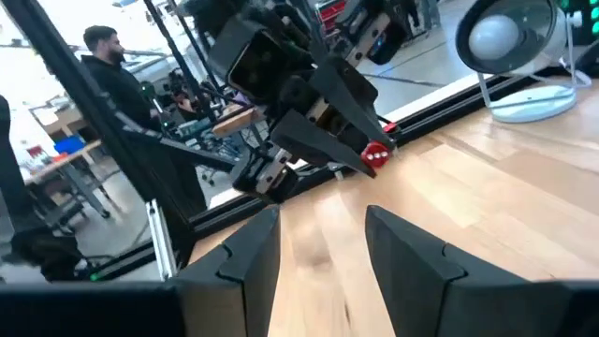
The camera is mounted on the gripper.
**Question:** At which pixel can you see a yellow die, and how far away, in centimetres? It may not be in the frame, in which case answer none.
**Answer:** none

